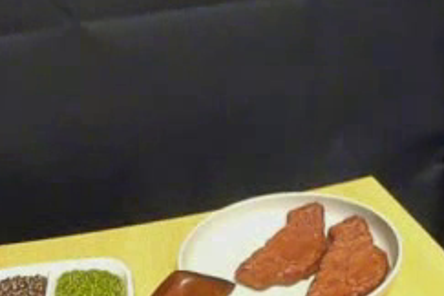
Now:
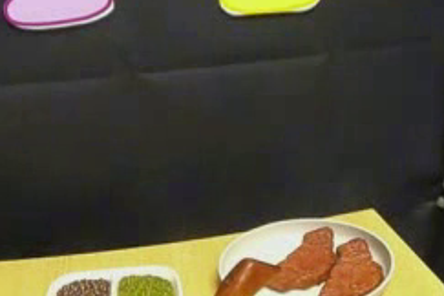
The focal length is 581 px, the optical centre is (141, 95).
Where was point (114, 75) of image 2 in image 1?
[52, 27]
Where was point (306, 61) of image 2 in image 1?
[282, 1]
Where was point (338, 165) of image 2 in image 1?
[326, 125]
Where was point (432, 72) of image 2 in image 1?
[432, 15]
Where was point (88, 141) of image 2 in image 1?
[24, 108]
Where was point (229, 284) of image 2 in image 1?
out of view
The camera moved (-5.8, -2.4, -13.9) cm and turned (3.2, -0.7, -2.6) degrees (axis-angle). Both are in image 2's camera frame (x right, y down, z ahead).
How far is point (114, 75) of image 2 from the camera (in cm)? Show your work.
Same point in image 1: (52, 27)
Lens distortion: too large to triangulate
Estimated depth ≈ 81.0 cm
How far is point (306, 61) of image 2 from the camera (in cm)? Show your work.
Same point in image 1: (282, 1)
Lens distortion: too large to triangulate
Estimated depth ≈ 85.3 cm
